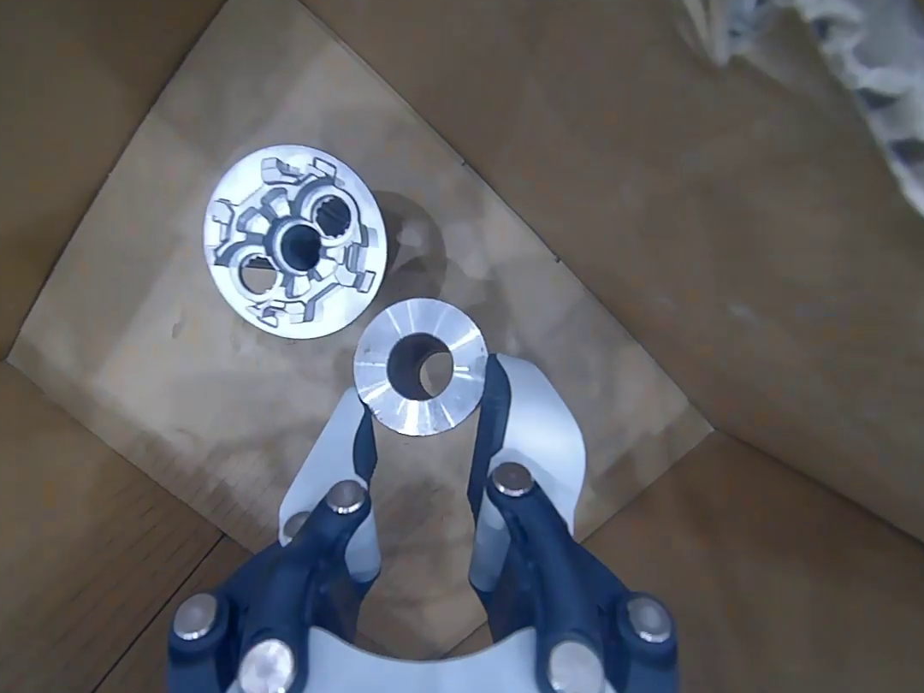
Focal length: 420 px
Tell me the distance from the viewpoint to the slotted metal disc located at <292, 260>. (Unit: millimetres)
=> I'd estimate 132mm.
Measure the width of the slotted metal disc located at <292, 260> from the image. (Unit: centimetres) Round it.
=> Around 6cm, I'd say.
